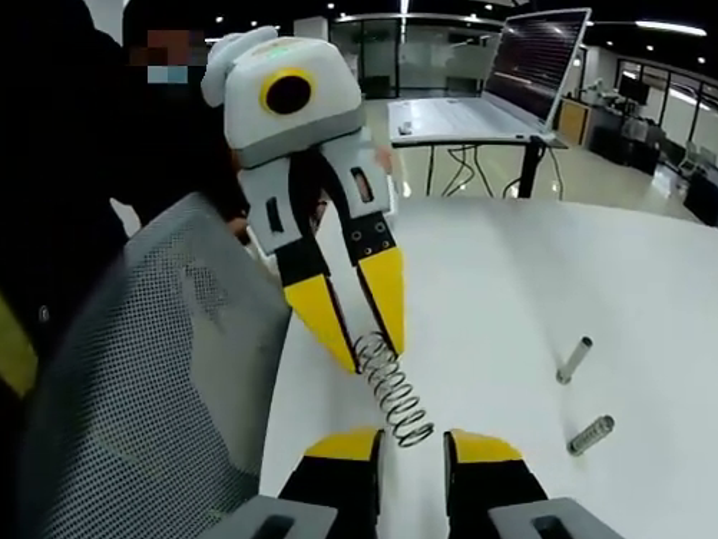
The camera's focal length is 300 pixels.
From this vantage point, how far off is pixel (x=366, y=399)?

25.0 centimeters from the camera.

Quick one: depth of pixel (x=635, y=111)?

That's 277.4 centimeters.

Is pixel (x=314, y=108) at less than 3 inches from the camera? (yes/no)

no

